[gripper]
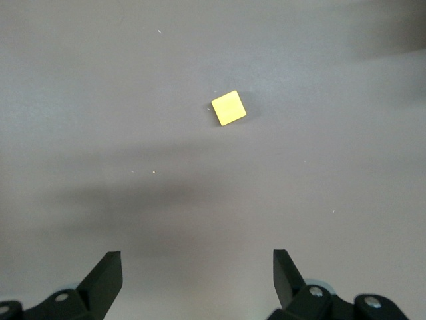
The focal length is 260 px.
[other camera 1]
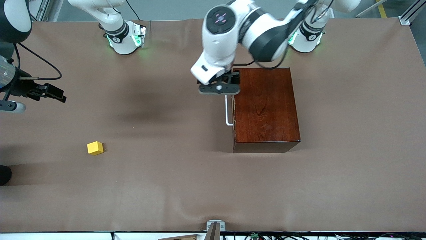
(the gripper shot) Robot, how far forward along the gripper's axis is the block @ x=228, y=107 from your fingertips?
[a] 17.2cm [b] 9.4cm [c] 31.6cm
[c]
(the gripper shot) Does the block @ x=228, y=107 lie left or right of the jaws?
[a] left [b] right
[b]
